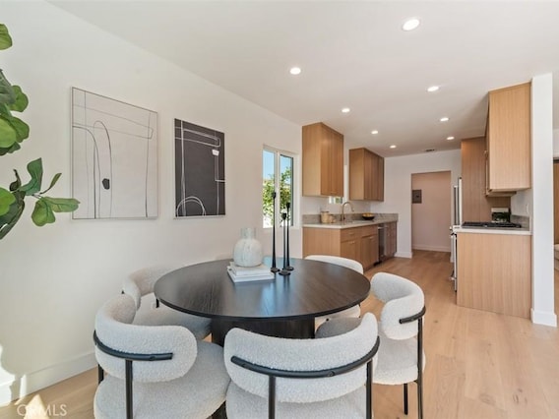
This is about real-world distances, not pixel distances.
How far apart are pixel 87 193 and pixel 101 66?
3.21ft

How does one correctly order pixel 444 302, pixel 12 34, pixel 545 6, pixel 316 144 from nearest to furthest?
1. pixel 12 34
2. pixel 545 6
3. pixel 444 302
4. pixel 316 144

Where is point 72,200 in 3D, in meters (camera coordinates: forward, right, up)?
(1.10, -0.89, 0.04)

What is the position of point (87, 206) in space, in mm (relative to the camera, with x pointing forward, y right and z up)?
(1829, -1375, 25)

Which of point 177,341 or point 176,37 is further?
point 176,37

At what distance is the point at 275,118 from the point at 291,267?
2627 mm

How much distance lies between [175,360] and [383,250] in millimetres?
5591

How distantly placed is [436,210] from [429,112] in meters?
4.73

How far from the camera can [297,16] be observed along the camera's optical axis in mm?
1856

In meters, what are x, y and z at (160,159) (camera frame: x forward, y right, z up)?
(2.32, -1.06, 0.44)

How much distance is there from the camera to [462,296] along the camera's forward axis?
10.8ft

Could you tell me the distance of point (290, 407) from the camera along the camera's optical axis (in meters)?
0.91

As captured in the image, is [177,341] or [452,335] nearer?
[177,341]

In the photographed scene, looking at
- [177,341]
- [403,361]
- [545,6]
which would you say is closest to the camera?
[177,341]

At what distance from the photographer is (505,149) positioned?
3057mm

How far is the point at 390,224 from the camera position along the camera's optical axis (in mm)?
6255

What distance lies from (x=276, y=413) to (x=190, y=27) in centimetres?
239

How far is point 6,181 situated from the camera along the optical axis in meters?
1.52

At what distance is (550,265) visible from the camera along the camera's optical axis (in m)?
2.76

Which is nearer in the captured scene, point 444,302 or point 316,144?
point 444,302

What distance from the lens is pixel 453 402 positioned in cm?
165

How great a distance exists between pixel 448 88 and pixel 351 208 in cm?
333

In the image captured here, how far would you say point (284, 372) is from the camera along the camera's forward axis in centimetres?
78
